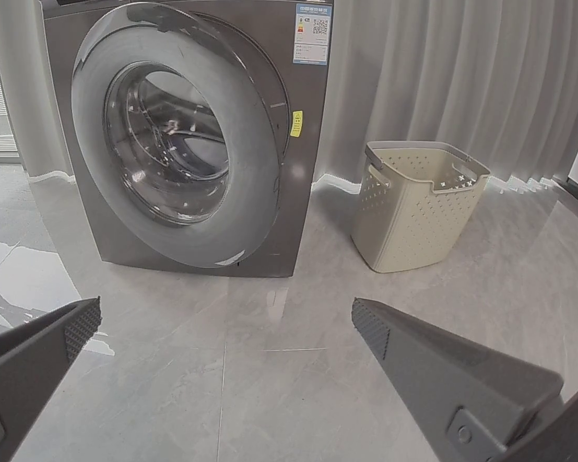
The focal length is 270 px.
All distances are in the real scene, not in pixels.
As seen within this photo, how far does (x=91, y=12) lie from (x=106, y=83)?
0.147 metres

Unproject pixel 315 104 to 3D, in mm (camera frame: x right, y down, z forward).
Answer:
(59, -241, 496)

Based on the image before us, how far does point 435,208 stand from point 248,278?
1.854 feet

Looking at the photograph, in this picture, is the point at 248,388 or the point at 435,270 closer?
the point at 248,388

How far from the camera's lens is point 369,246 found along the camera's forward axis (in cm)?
89.0

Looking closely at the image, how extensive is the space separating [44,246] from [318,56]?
1.025 metres

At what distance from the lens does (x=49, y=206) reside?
2.829 feet

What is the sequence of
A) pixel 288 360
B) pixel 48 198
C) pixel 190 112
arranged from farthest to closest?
pixel 48 198 > pixel 288 360 > pixel 190 112

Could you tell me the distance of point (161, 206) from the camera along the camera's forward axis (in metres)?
0.596

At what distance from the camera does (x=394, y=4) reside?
2.554 feet

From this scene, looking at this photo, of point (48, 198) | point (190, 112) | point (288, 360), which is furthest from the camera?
point (48, 198)

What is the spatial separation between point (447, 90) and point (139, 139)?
1259 millimetres

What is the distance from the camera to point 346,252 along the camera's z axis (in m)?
0.954

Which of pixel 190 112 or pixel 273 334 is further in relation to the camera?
pixel 273 334

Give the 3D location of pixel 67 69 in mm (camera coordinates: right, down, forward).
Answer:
(-438, -311, 358)

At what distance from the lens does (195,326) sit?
665mm

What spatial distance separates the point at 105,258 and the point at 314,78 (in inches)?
29.99

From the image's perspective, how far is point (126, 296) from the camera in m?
0.674

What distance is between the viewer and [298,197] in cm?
63.3

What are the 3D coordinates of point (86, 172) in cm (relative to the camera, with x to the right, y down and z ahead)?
(-47.5, -12.1, 51.7)

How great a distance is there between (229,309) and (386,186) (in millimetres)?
533

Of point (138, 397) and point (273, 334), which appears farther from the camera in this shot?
point (273, 334)

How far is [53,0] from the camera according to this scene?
0.258m
